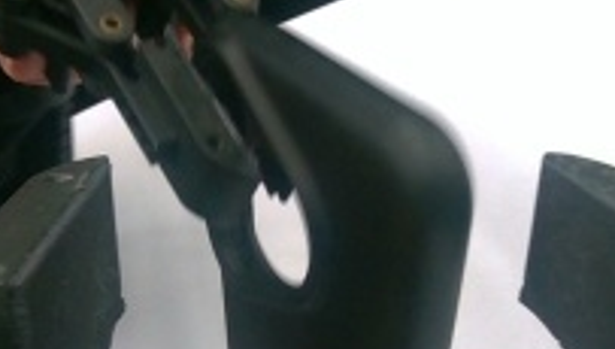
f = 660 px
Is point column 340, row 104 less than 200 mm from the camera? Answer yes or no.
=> yes
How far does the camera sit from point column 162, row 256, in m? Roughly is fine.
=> 0.37 m
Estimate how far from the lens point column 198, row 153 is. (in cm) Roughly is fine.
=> 14 cm
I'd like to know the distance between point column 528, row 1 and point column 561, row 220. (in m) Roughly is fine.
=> 0.38 m
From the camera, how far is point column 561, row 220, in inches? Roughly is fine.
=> 4 in
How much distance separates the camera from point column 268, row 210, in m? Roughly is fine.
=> 0.37 m
